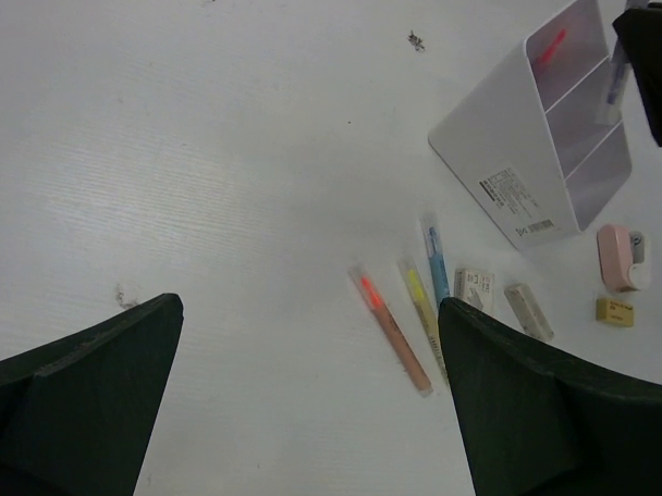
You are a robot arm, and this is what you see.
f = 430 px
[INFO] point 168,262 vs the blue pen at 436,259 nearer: Point 168,262.
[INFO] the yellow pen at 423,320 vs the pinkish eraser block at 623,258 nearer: The yellow pen.
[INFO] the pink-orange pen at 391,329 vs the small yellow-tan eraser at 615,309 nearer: The pink-orange pen.
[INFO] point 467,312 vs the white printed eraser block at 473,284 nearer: Point 467,312.
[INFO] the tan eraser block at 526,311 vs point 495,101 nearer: Point 495,101.
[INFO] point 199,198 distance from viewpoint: 32.5 cm.
